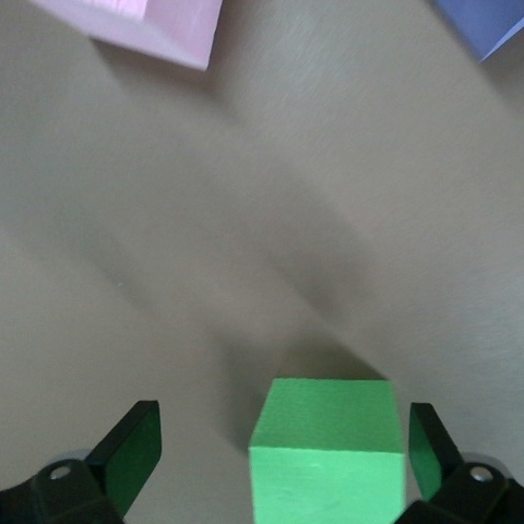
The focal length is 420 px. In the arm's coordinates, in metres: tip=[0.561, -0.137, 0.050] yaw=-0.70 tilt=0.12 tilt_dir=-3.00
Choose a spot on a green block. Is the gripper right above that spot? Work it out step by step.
Green block: at (325, 444)
Where the gripper would land: (300, 367)
Gap right in the image ≈ 0.016 m
Gap up in the image ≈ -0.008 m
Image right, in the arm's axes = (cos(yaw), sin(yaw)) = (cos(-0.70), sin(-0.70)) = (0.765, -0.644)
Image up, in the arm's axes = (-sin(yaw), cos(yaw)) = (0.644, 0.765)
Move = gap right · image right + gap up · image up = 0.016 · (0.765, -0.644) + (-0.008) · (0.644, 0.765) = (0.007, -0.016) m
Goal = tip + move = (0.561, -0.137) + (0.007, -0.016) = (0.568, -0.153) m
Distance to move = √(0.007² + (-0.016)²) = 0.017 m
Lined up (within 0.02 m)? 0.017 < 0.02, so yes
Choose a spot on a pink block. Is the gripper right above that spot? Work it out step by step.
Pink block: at (170, 30)
Where the gripper would land: (300, 367)
Gap right in the image ≈ -0.039 m
Gap up in the image ≈ 0.149 m
Image right, in the arm's axes = (cos(yaw), sin(yaw)) = (cos(-0.70), sin(-0.70)) = (0.765, -0.644)
Image up, in the arm's axes = (-sin(yaw), cos(yaw)) = (0.644, 0.765)
Move = gap right · image right + gap up · image up = -0.039 · (0.765, -0.644) + 0.149 · (0.644, 0.765) = (0.066, 0.139) m
Goal = tip + move = (0.561, -0.137) + (0.066, 0.139) = (0.627, 0.002) m
Distance to move = √(0.066² + 0.139²) = 0.154 m
Lined up (within 0.02 m)? 0.154 ≥ 0.02, so no
